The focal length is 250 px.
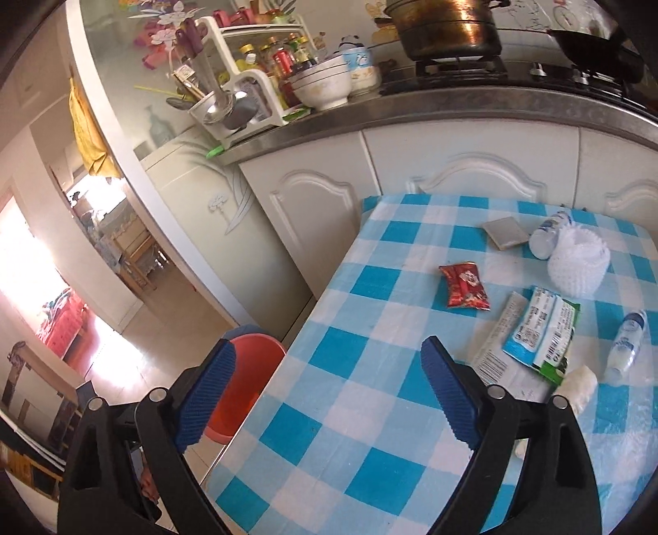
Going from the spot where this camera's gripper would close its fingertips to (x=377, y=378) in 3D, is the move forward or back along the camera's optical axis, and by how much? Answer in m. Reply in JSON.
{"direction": "forward", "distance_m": 0.115}

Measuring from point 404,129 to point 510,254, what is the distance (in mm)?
275

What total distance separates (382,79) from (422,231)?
579 millimetres

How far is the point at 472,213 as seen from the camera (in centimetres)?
36.9

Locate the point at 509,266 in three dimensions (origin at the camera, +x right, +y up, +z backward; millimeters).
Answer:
(235, 7, -274)

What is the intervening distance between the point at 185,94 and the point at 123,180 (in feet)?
0.888

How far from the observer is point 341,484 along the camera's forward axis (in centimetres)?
17.3

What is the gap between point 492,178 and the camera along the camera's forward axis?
1.183 feet

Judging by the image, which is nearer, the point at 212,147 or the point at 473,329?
the point at 473,329

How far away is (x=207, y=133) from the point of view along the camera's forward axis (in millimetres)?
623

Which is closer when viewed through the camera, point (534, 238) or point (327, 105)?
point (534, 238)

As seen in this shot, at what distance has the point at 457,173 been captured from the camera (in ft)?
1.296

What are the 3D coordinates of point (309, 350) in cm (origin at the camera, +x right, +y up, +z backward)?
(-2.7, -9.5, -29.9)

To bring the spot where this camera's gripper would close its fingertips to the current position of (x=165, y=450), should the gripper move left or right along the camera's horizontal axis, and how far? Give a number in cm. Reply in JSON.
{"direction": "left", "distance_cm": 4.5}

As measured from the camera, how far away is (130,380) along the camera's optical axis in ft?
4.191

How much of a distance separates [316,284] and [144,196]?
0.657 m

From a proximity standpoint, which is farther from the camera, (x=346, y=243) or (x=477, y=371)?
(x=346, y=243)

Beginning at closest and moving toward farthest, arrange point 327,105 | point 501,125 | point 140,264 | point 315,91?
point 501,125, point 315,91, point 327,105, point 140,264

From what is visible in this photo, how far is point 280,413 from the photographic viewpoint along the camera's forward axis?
0.812ft

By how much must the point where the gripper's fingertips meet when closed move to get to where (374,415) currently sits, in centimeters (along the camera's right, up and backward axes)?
(4.2, -10.3, -8.7)

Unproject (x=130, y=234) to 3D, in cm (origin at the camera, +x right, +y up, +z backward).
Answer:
(-189.7, 35.7, -182.8)

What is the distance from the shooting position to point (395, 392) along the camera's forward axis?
0.227 m

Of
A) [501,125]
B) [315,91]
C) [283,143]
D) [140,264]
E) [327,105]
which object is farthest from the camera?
[140,264]

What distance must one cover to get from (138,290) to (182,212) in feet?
7.179

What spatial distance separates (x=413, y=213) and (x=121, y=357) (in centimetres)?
237.6

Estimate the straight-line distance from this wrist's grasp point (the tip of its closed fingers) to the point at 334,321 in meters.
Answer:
0.191

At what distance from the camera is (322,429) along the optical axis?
0.222 metres
